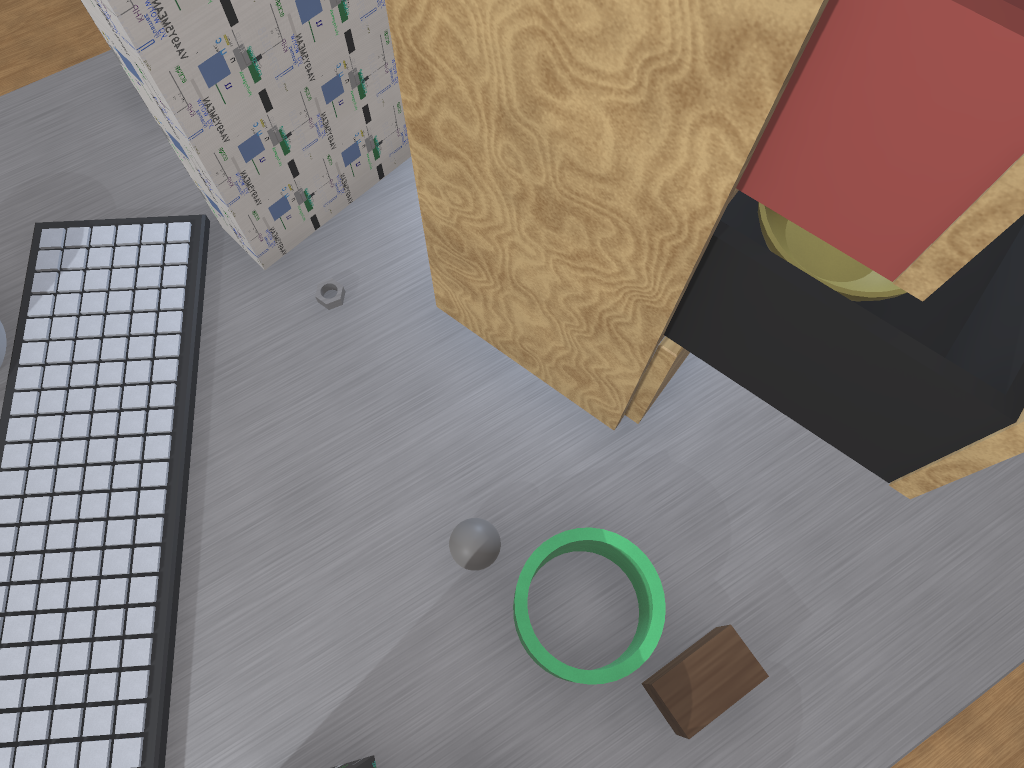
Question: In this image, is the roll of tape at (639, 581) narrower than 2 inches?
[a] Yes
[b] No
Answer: b

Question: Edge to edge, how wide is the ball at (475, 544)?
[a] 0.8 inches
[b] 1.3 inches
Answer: b

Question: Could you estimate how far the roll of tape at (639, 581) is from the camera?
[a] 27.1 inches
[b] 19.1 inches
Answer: b

